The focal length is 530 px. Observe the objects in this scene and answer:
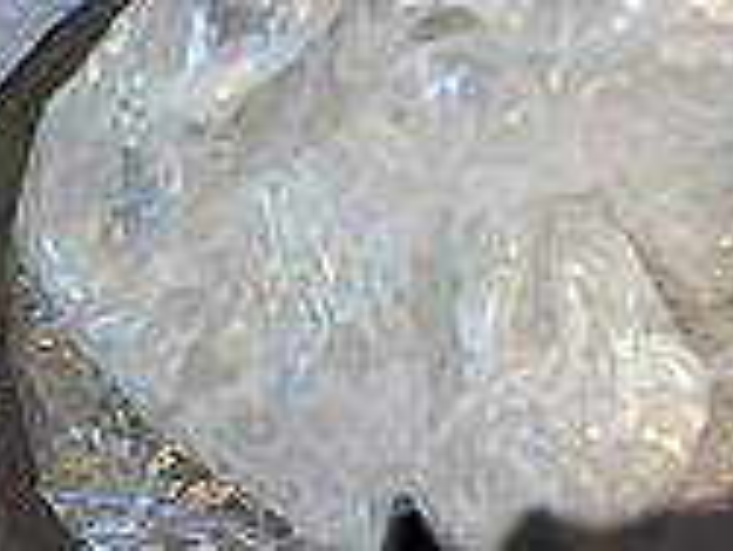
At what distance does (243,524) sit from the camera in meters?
0.150

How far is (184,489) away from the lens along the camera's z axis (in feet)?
0.487

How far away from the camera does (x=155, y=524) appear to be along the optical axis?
5.89 inches

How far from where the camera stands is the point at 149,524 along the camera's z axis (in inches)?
5.89

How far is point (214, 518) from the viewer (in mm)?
149

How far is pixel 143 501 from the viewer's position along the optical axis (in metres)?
0.150

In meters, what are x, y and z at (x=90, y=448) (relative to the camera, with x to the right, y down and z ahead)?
(-0.080, 0.050, 0.154)

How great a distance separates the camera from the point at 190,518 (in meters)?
0.149

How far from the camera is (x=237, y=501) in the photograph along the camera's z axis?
0.147 m

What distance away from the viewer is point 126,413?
153 millimetres
